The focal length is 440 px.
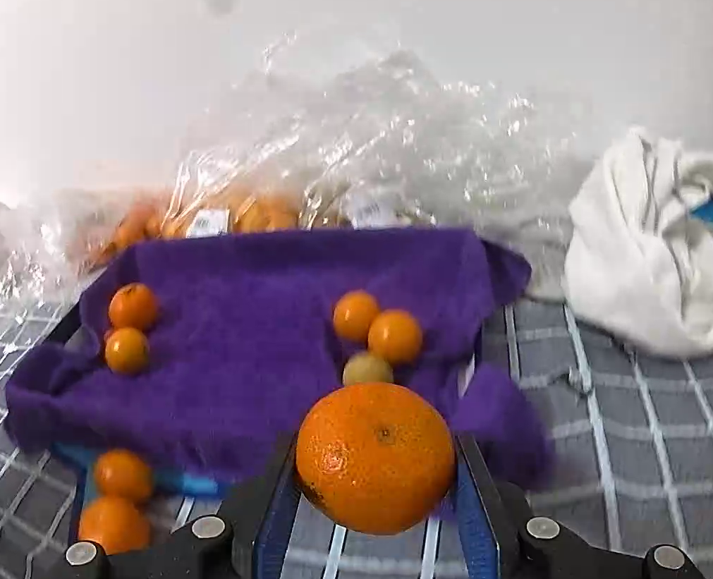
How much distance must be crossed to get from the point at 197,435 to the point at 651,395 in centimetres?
25.9

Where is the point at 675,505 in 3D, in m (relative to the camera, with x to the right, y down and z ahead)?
(0.156, 0.101, 0.150)

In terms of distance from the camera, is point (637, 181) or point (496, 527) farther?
point (637, 181)

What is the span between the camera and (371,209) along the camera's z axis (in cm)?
38.7

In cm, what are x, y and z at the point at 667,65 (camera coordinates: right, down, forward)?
(34.2, -26.6, 34.9)

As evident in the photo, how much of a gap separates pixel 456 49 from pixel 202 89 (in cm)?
29.6

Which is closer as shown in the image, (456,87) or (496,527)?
(496,527)

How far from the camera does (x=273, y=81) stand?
17.35 inches

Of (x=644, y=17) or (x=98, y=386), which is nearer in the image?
(x=98, y=386)

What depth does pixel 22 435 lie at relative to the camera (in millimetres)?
232

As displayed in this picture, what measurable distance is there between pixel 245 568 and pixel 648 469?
0.671 ft

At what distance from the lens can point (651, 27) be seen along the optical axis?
33.2cm

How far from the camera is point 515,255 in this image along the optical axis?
0.313 metres

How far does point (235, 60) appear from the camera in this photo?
1.456 feet

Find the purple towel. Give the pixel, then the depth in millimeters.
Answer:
[254, 307], 337 millimeters

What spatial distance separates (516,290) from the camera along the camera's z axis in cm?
31.2

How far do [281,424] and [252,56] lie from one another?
409mm

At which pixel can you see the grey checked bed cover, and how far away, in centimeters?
(614, 419), 20.1 centimeters

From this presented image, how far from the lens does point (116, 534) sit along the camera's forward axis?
16.0 centimetres
